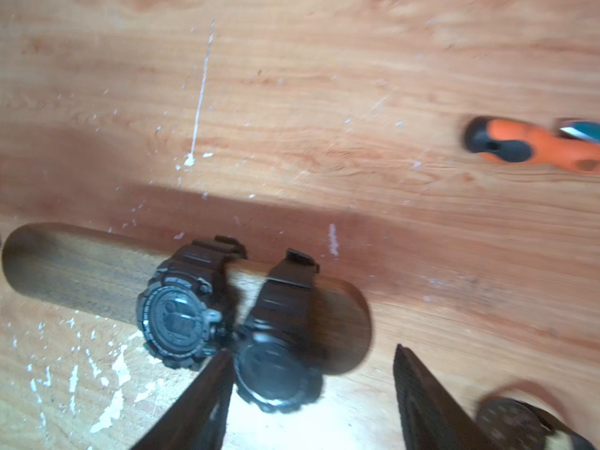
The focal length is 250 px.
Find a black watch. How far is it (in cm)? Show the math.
Location: (186, 306)
Edge pixels: (143, 291), (234, 309)
Size in pixels = sqrt((234 - 143)**2 + (309 - 291)**2) = 93 px
Actual size ~ 5.1 cm
Depth = focal length * actual size / size in pixels = 250 * 5.1 / 93 = 13.7 cm
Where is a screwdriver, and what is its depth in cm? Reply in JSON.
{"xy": [506, 141], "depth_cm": 20.5}
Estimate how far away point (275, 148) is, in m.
0.263
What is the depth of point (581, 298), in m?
0.201
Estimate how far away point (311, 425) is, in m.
0.205
